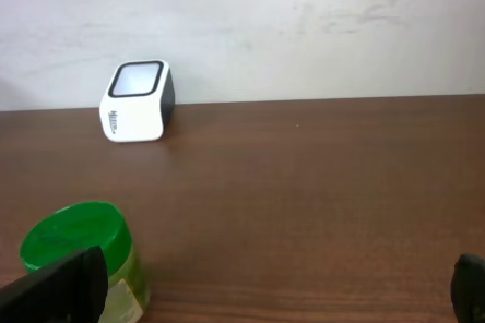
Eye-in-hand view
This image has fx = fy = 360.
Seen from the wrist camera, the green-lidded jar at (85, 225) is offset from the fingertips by 12.9cm left.
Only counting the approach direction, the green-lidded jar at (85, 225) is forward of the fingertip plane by 12.5cm.
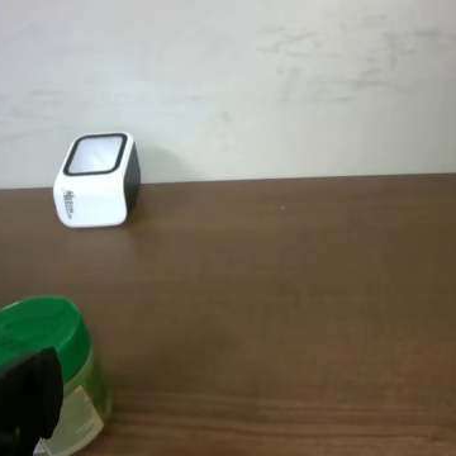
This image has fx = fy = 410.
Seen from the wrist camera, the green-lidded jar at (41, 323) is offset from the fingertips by 12.7cm left.
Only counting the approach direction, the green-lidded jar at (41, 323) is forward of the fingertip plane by 12.5cm.
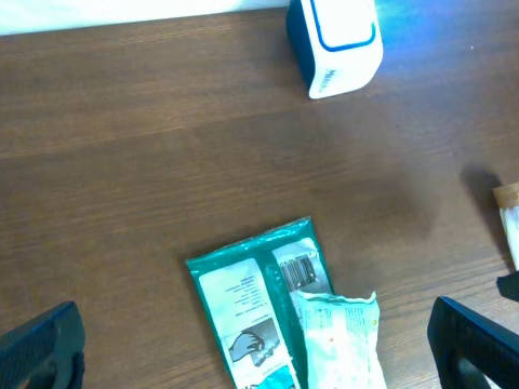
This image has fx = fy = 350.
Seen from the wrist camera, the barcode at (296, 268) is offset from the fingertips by 4.0cm right.
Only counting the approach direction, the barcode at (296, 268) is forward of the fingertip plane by 22.5cm.
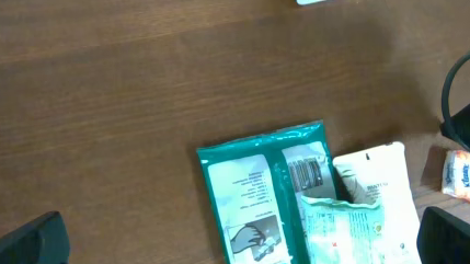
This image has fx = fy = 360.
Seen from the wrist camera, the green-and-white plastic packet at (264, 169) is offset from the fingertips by 1.9cm right.
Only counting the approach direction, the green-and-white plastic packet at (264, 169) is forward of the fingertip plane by 22.6cm.
